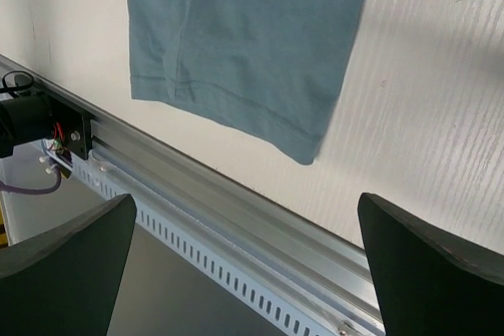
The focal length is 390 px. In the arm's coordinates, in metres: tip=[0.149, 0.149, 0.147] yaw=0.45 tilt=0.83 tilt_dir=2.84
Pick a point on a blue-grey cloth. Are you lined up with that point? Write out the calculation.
Blue-grey cloth: pixel (245, 0)
Spot straight below the gripper: (384, 123)
Gap right in the picture ≈ -0.103 m
Gap up in the picture ≈ 0.076 m
Picture right, in the arm's axes = (cos(yaw), sin(yaw)) = (cos(0.45), sin(0.45)) = (0.900, 0.435)
Picture up, in the arm's axes = (-sin(yaw), cos(yaw)) = (-0.435, 0.900)
Move = gap right * picture right + gap up * picture up = -0.103 * (0.900, 0.435) + 0.076 * (-0.435, 0.900) = (-0.126, 0.024) m
Goal = tip + move = (0.149, 0.149) + (-0.126, 0.024) = (0.023, 0.173) m
Length of the move = sqrt((-0.126)^2 + 0.024^2) = 0.128 m
Lined up (within 0.02 m)? 0.128 >= 0.02, so no
